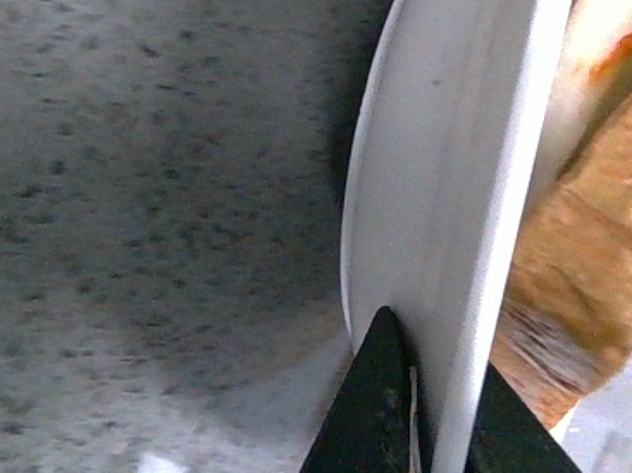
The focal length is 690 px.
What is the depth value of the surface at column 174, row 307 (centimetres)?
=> 12.7 cm.
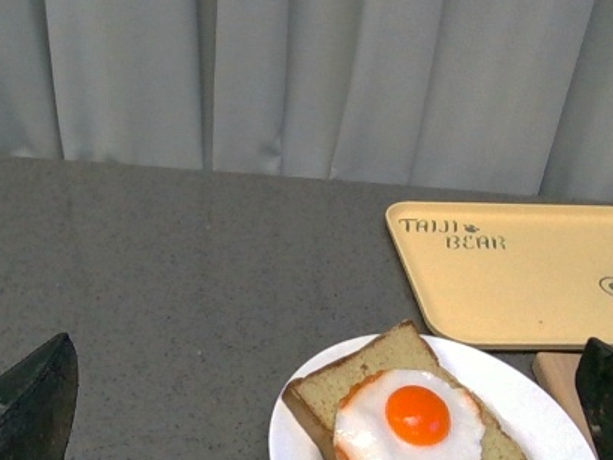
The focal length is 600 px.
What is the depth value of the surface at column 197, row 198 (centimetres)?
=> 68.0 cm.
